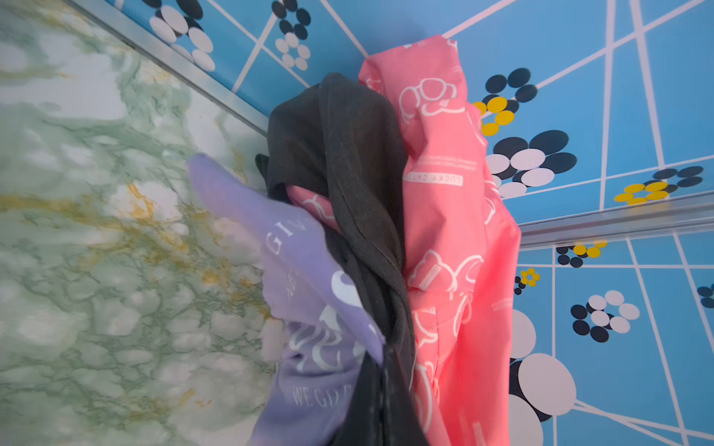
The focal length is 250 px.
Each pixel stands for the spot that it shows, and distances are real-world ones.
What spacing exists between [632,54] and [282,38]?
0.34 meters

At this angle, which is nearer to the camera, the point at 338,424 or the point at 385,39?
the point at 338,424

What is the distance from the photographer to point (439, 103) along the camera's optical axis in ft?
0.47

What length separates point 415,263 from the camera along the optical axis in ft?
0.45

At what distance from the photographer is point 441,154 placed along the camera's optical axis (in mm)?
140

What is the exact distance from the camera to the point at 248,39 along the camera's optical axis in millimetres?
279

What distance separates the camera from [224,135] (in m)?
0.30

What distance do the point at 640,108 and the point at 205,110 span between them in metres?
0.47

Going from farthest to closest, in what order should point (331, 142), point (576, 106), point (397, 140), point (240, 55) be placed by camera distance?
1. point (240, 55)
2. point (576, 106)
3. point (397, 140)
4. point (331, 142)

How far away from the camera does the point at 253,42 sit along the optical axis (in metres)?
0.28

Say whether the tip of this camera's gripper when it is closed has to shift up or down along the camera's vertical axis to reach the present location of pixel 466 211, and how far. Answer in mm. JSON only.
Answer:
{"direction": "up", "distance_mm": 53}

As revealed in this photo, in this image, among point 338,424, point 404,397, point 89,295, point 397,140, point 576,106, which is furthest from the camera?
point 576,106

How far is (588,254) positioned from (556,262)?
0.05m

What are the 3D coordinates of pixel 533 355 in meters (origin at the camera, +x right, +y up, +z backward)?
(0.267, -0.219, -0.421)

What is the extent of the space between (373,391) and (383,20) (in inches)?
10.99

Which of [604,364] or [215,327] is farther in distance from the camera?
[604,364]

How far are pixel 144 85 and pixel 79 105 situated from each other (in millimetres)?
54

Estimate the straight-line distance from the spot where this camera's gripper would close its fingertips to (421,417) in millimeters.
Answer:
38

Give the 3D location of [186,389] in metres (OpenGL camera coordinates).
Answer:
(-0.176, -0.151, -0.233)

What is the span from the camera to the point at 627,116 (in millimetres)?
272

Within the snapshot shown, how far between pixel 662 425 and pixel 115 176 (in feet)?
2.14

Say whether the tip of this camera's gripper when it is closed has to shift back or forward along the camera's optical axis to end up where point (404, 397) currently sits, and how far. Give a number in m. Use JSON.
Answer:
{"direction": "back", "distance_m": 0.024}

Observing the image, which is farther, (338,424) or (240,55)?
(240,55)

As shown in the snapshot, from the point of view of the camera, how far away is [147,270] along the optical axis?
22.9 cm

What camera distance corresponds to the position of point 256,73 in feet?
1.03

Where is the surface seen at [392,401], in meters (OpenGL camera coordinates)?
(0.005, -0.048, -0.069)

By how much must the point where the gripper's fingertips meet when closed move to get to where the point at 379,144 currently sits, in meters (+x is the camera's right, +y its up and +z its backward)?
(0.005, 0.095, -0.070)
